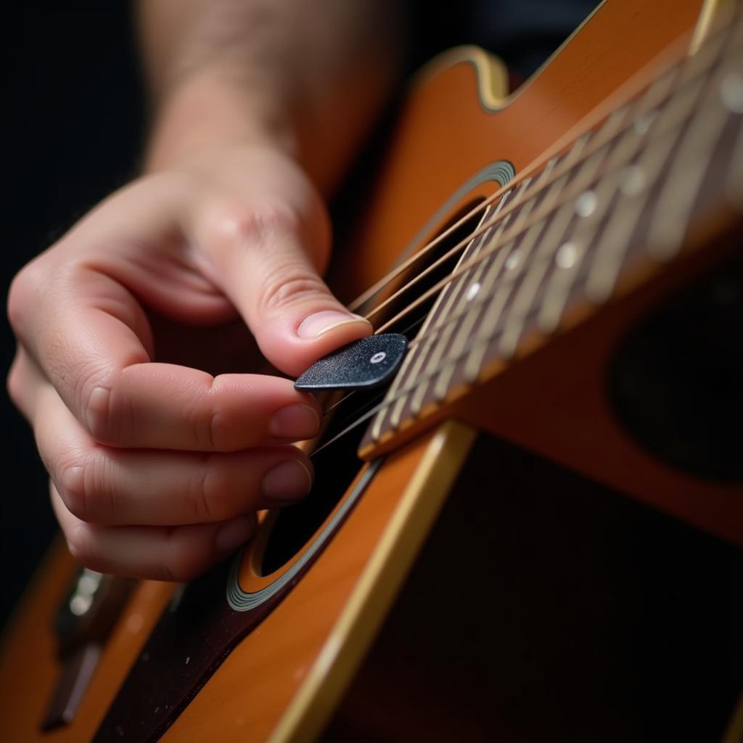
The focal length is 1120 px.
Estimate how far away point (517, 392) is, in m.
0.20
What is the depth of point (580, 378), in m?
0.20
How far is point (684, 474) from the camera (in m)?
0.21
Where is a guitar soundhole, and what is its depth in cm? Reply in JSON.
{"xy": [352, 410], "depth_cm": 27.2}
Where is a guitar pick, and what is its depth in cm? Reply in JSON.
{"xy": [357, 364], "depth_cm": 24.3}
